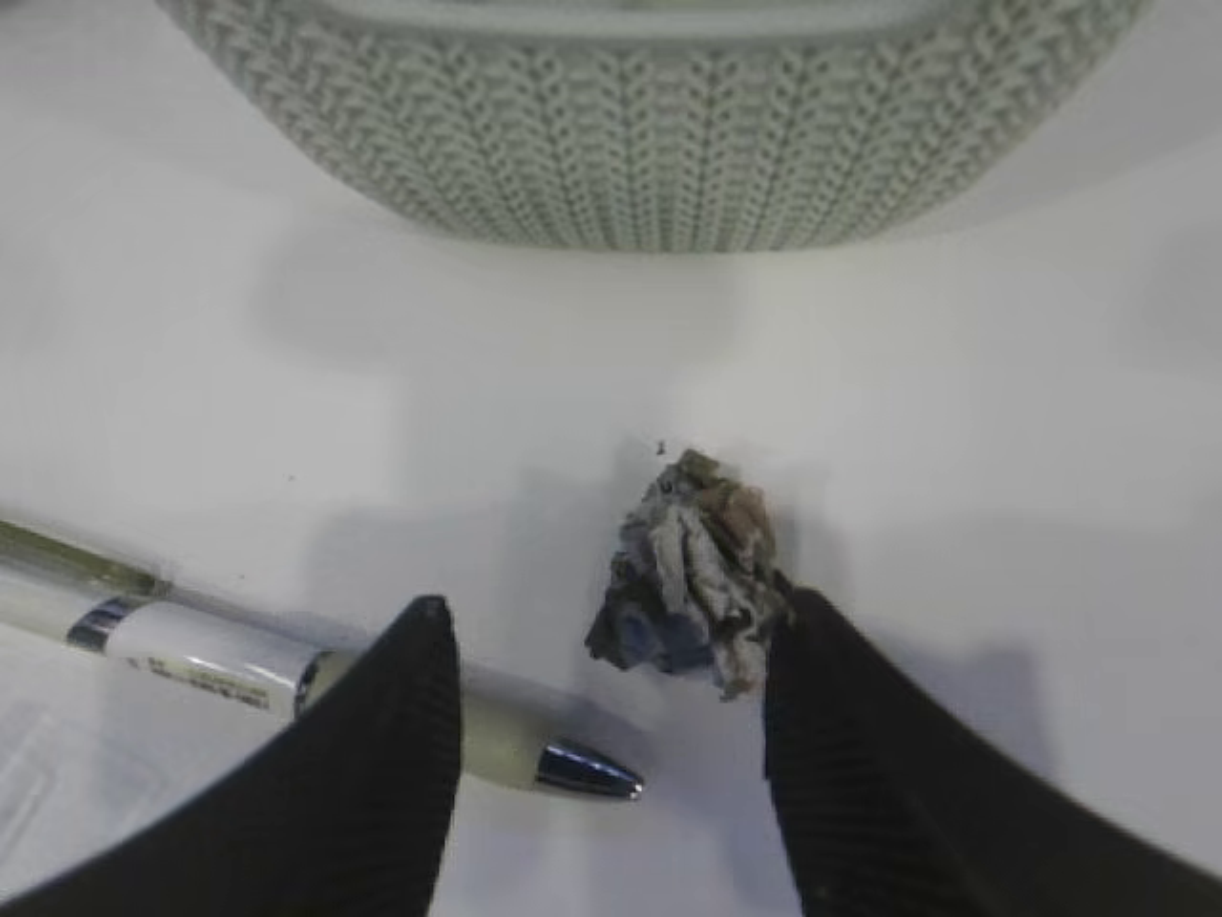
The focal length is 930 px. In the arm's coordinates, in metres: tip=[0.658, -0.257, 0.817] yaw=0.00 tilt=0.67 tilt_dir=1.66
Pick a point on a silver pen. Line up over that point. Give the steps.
Silver pen: pixel (65, 593)
Where the gripper would land: (613, 623)
Offset right in the picture ≈ -0.091 m
Offset up in the picture ≈ 0.006 m
Picture right, in the arm's axes = (cos(yaw), sin(yaw)) = (cos(0.00), sin(0.00)) = (1.000, 0.000)
Picture up, in the arm's axes = (-sin(yaw), cos(yaw)) = (0.000, 1.000)
Move = offset right · picture right + offset up · picture up = -0.091 · (1.000, 0.000) + 0.006 · (0.000, 1.000) = (-0.091, 0.006) m
New position = tip + move = (0.658, -0.257) + (-0.091, 0.006) = (0.567, -0.251) m
Distance to move = √((-0.091)² + 0.006²) = 0.091 m
Lined up already (within 0.02 m)? 0.091 ≥ 0.02, so no
